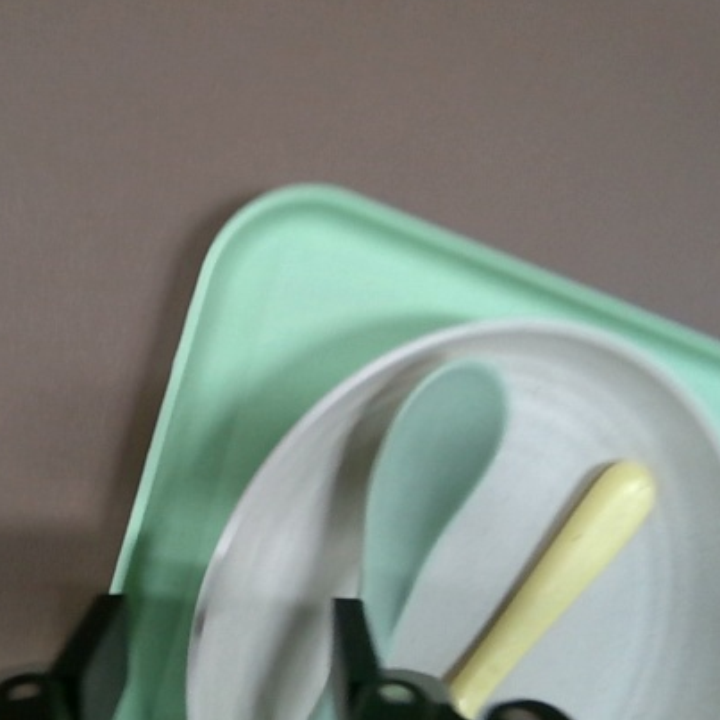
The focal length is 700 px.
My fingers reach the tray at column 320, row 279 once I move 2.5 cm right, 9.4 cm up and 5.0 cm forward.
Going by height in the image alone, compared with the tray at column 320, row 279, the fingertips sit lower.
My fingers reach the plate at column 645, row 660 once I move 13.4 cm right, 2.9 cm down and 6.0 cm forward.
